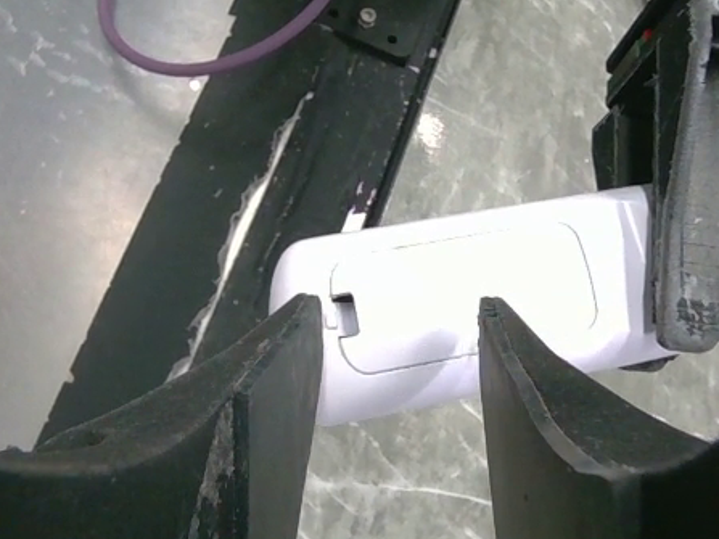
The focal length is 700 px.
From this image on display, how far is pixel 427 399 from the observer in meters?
0.165

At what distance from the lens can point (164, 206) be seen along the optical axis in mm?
397

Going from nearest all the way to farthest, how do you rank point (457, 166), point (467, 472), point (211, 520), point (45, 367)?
point (211, 520)
point (45, 367)
point (467, 472)
point (457, 166)

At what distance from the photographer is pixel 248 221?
15.91 inches

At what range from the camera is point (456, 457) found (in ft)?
1.323

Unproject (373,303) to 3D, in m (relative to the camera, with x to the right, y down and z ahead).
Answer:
(0.004, 0.007, 0.158)

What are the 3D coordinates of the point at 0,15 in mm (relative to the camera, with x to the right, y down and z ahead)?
(-202, -144, 402)

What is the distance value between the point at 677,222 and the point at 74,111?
1.132ft

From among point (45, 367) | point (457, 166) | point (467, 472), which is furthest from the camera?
point (457, 166)

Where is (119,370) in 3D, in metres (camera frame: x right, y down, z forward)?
(-0.123, 0.052, 0.376)

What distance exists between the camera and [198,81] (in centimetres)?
41.5

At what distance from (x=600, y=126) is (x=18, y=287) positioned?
1.001 ft

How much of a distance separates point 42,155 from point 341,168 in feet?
0.539

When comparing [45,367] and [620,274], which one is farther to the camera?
[45,367]

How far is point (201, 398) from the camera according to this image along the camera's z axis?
93 mm

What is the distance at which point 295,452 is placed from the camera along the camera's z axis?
0.120 m

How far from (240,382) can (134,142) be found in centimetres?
33.4

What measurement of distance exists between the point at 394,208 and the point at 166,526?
1.213ft

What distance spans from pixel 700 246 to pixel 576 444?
10.3 cm

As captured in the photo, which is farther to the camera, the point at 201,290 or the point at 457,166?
the point at 457,166

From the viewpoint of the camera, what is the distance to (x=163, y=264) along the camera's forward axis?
0.391 metres

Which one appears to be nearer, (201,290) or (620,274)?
(620,274)

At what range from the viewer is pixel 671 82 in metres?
0.160
